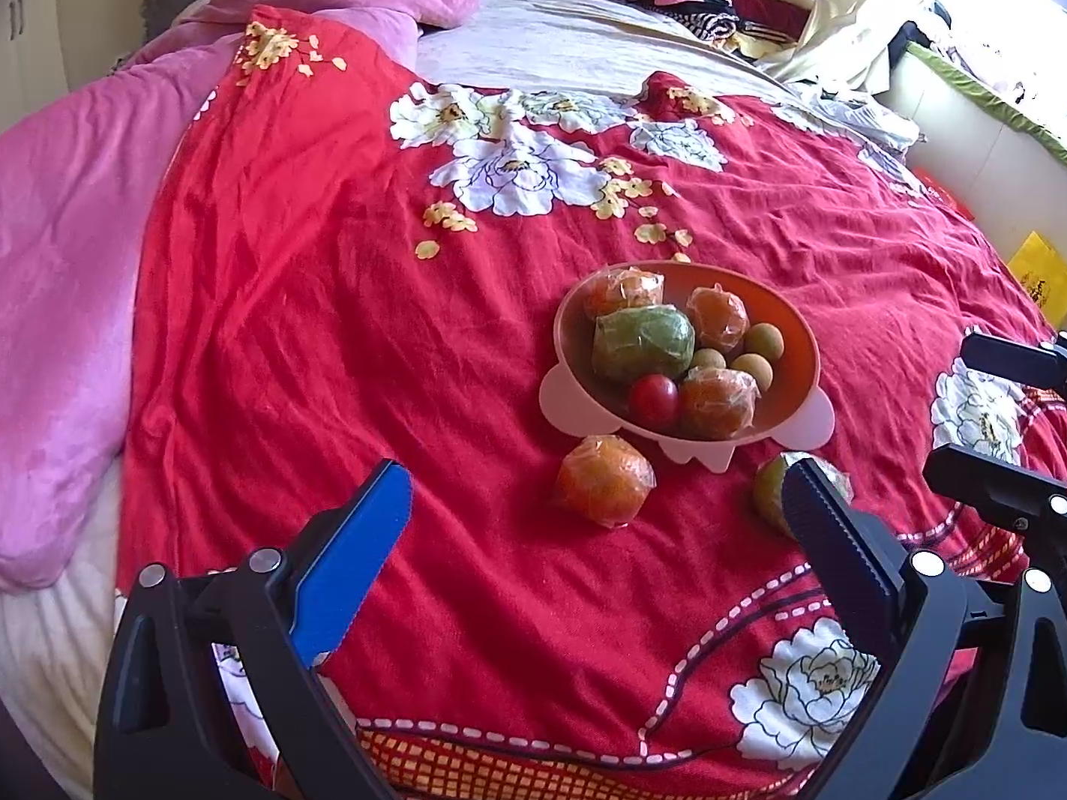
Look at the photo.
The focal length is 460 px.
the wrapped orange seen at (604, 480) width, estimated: 0.04 m.
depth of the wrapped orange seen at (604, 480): 0.19 m.
